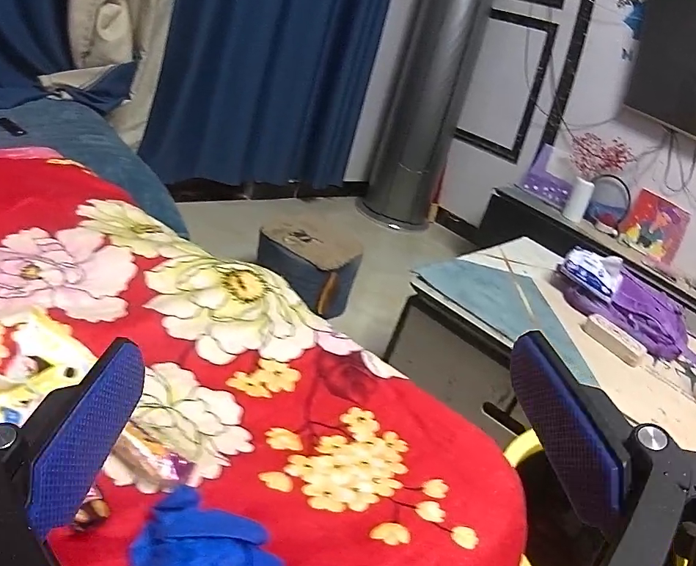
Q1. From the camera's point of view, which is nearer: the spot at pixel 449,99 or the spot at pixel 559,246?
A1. The spot at pixel 559,246 is in front.

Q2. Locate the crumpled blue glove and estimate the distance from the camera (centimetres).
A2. 204,561, 16 cm

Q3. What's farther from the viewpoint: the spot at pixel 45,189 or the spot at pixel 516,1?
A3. The spot at pixel 516,1 lies farther out.

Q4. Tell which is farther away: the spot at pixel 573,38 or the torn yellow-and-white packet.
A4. I think the spot at pixel 573,38.

